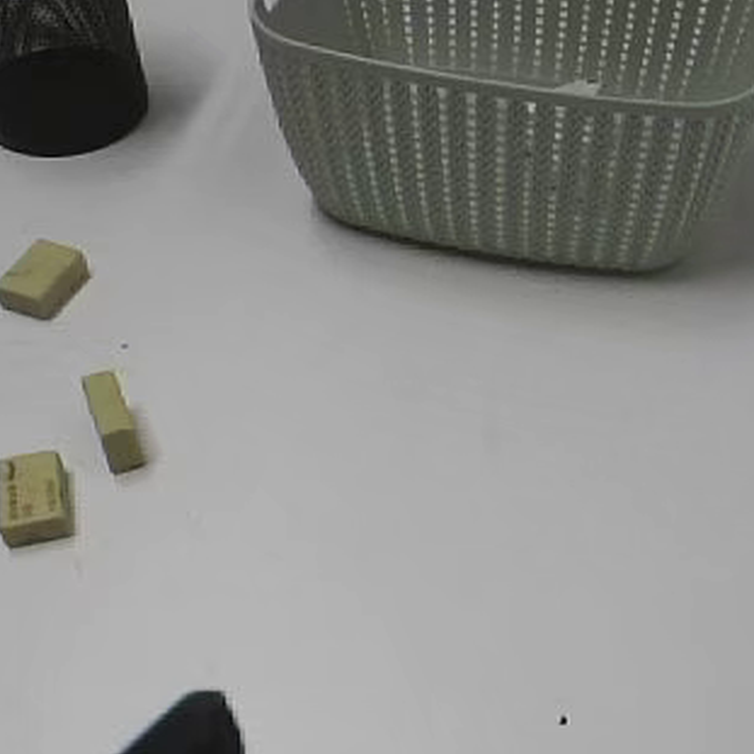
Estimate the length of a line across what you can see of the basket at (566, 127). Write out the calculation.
Actual size ≈ 18.4 cm
Edges: (282, 129), (747, 129)
Apparent size = 747 − 282 = 465 px
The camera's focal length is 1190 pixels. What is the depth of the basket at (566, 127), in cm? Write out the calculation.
Distance from the camera = focal length × actual size / apparent size = 1190 × 18.4 / 465 = 47.1 cm
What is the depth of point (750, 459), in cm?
44.7
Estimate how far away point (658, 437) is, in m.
0.452
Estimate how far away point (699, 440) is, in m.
0.452
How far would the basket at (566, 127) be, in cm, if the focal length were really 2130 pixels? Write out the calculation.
Distance from the camera = focal length × actual size / apparent size = 2130 × 18.4 / 465 = 84.3 cm
